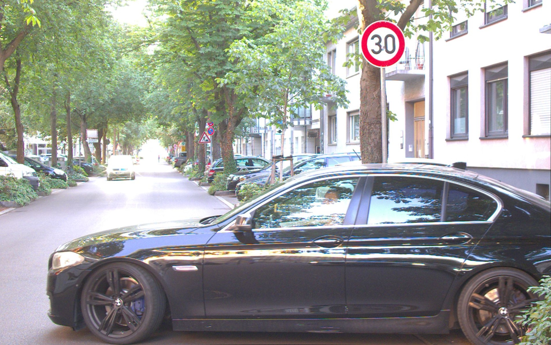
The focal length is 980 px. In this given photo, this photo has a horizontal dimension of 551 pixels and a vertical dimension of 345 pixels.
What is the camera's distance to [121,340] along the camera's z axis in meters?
7.83

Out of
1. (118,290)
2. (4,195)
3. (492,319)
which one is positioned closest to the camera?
(492,319)

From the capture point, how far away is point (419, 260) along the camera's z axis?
23.9ft

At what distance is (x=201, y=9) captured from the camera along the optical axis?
40.6m

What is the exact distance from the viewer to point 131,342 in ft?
25.6

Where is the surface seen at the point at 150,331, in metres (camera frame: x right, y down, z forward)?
(-0.97, 1.27, 7.71)

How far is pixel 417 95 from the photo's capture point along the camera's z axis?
34.8 metres

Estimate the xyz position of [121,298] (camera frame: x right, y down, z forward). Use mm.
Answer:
(-1209, 1021, 7812)

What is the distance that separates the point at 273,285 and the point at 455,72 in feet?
76.6

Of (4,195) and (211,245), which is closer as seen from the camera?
(211,245)

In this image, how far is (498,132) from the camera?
87.7 feet

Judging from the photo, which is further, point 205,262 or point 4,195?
point 4,195

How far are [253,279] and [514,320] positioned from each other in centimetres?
199

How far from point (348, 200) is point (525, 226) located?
1.38m

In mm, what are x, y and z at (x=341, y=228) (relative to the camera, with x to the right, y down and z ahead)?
(547, 475, 7972)

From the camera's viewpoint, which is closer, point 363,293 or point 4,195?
point 363,293

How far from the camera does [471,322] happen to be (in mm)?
7504

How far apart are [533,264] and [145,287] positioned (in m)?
3.00

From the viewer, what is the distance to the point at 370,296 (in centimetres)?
757

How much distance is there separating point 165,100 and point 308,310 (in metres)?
70.1

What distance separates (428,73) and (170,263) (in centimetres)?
2576

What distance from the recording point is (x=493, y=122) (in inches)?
1056

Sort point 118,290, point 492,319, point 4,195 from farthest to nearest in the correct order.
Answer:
point 4,195, point 118,290, point 492,319
